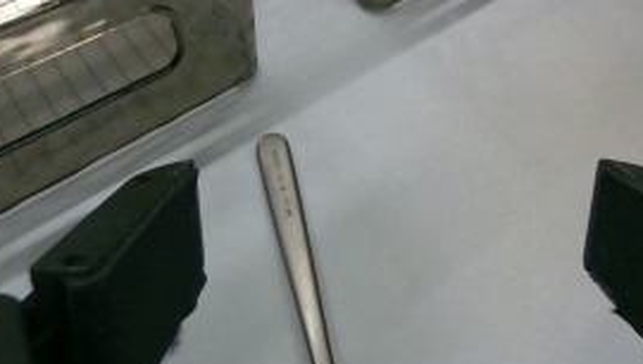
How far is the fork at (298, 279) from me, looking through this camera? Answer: 183 millimetres
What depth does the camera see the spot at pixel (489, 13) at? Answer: 248 millimetres
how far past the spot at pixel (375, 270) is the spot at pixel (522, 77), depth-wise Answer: 44 millimetres
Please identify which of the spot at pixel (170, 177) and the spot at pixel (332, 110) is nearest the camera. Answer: the spot at pixel (170, 177)
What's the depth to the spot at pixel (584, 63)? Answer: 236 millimetres
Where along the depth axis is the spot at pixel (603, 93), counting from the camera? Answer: 227 millimetres
